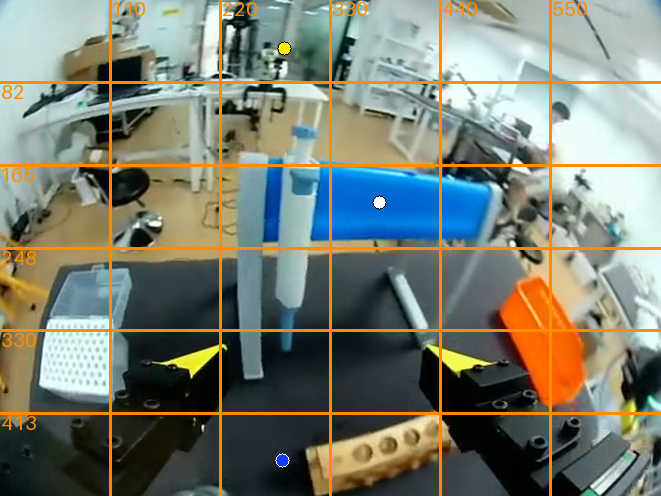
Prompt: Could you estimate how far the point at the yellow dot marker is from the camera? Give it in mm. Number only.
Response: 4171

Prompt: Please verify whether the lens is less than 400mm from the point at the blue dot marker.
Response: yes

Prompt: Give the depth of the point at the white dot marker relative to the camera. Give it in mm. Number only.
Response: 238

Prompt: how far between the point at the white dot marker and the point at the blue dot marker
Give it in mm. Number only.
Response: 323

